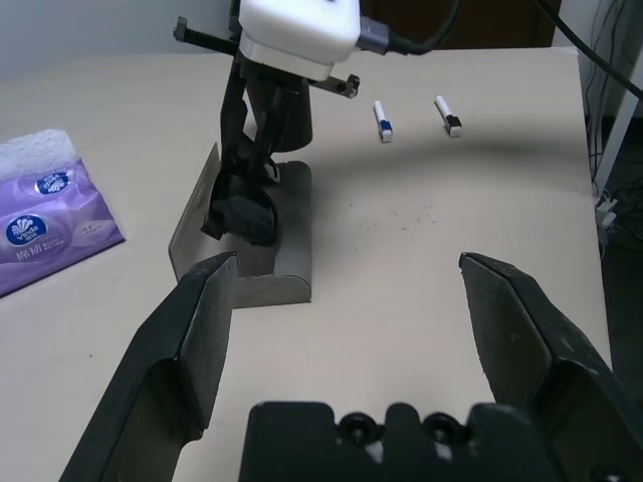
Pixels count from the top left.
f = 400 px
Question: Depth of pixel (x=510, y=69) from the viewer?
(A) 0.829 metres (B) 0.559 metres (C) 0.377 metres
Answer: B

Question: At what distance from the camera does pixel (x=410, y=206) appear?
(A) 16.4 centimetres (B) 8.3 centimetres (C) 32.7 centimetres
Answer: C

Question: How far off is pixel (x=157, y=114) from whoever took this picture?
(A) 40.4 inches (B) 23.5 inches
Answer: B

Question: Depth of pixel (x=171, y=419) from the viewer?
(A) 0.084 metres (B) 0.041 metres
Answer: A

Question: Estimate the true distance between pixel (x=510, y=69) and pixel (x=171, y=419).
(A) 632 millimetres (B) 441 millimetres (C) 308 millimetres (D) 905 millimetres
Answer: A

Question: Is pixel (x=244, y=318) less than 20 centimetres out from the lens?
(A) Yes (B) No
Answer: B

